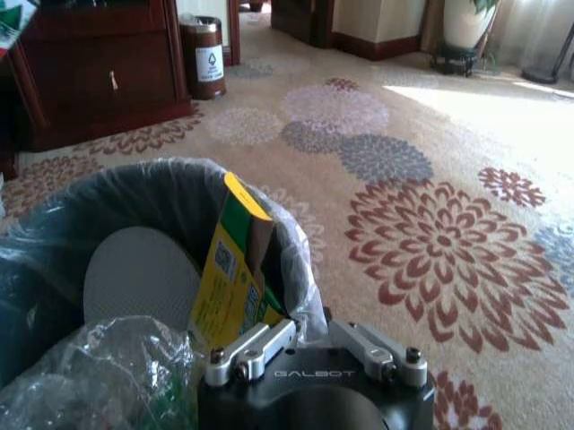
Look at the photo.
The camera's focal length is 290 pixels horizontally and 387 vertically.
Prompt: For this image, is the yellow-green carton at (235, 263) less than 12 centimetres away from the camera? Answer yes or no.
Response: no

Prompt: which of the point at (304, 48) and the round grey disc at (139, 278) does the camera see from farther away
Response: the point at (304, 48)

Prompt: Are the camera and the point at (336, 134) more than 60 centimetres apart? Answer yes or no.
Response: yes

